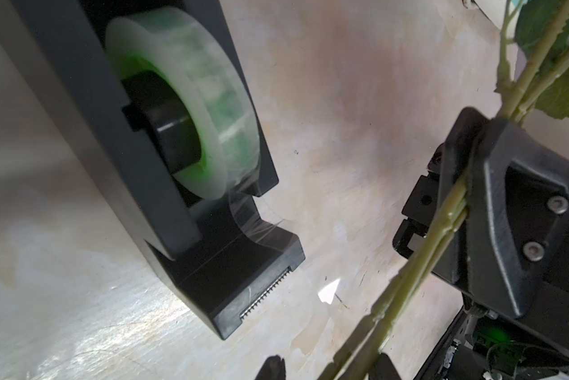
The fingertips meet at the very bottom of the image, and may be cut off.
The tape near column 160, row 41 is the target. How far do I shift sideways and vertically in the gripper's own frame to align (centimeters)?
Left by 3.7 centimeters / up by 8.8 centimeters.

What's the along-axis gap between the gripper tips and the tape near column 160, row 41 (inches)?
0.5 inches.

